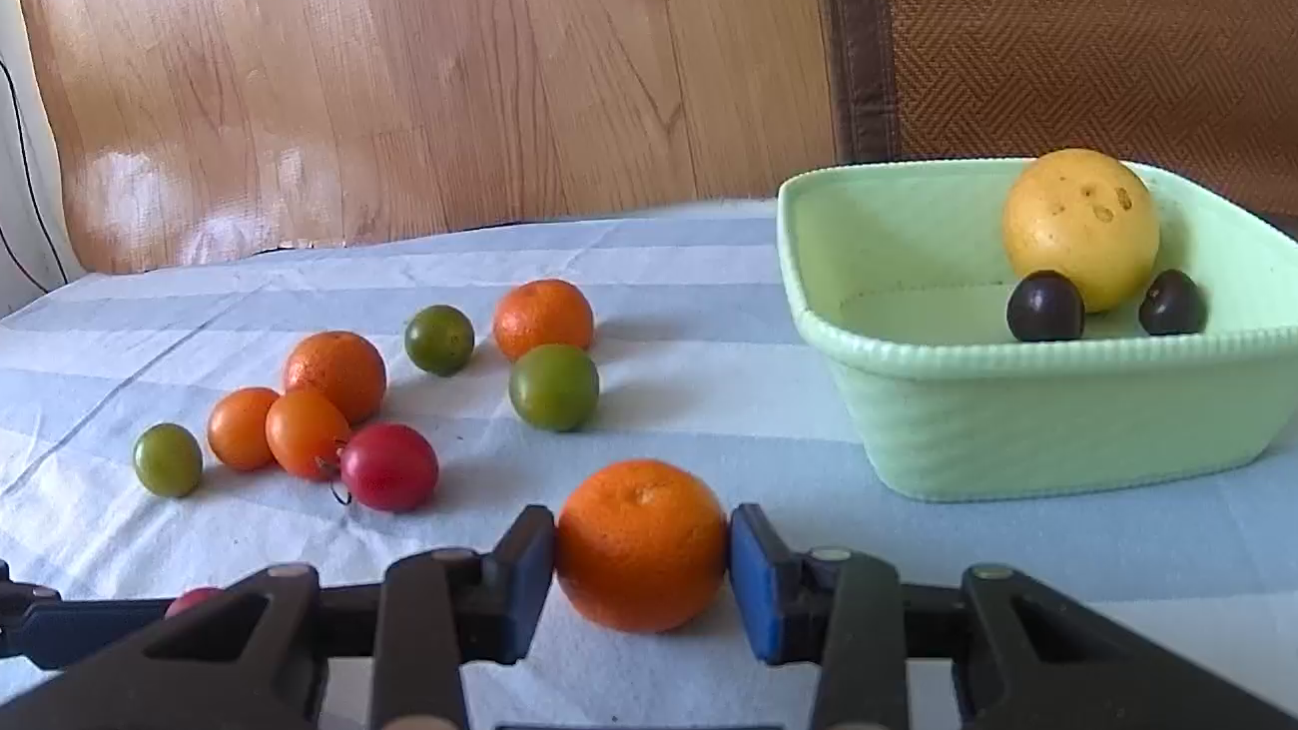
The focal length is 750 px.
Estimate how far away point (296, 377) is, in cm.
25.2
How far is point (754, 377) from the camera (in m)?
0.258
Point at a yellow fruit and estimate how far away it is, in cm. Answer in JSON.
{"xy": [1079, 217], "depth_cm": 22.5}
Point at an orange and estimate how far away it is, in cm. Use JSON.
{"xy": [641, 536], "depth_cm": 13.4}
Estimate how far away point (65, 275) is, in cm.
66.9
